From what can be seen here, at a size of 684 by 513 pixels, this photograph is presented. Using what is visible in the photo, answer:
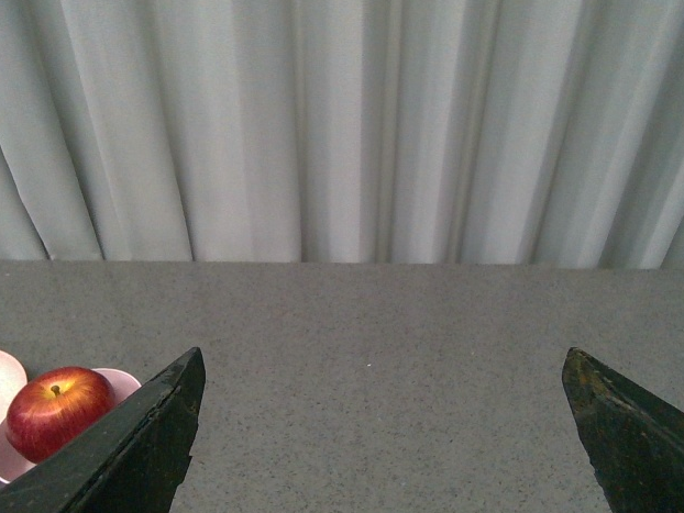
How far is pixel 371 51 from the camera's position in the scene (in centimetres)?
56.1

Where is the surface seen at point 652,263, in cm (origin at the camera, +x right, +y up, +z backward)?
(50.6, -1.1, -70.9)

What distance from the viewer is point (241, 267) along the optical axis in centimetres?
69.3

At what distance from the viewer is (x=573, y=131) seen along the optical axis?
648 millimetres

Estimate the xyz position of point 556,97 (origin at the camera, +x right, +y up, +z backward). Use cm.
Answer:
(28.5, 21.2, -58.0)

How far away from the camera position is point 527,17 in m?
0.552

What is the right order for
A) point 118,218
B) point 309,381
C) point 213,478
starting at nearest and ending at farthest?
1. point 213,478
2. point 309,381
3. point 118,218

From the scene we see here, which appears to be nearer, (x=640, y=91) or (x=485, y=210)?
(x=640, y=91)

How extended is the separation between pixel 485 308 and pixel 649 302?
241 millimetres

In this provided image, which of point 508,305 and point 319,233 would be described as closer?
point 508,305

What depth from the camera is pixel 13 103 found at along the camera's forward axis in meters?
0.557

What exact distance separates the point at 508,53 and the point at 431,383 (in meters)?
0.444

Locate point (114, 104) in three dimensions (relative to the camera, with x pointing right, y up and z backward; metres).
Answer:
(-0.296, 0.198, -0.566)

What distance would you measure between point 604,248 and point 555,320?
234mm

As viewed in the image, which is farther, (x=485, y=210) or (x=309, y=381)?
(x=485, y=210)

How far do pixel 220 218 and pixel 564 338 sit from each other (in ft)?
1.686

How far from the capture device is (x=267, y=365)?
505mm

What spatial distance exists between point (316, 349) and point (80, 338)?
11.74 inches

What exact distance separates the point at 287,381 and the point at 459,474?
0.651ft

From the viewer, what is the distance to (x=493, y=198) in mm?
686

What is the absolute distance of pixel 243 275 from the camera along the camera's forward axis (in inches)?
26.53

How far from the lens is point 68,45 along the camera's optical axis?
548 mm

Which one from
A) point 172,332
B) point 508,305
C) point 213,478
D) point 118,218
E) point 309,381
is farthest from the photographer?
point 118,218
